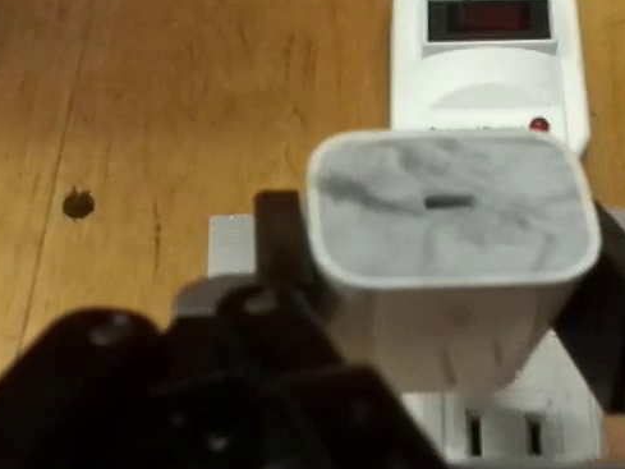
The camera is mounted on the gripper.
Query: Hey, how wide's the block?
[A] 4 centimetres
[B] 8 centimetres
Result: A
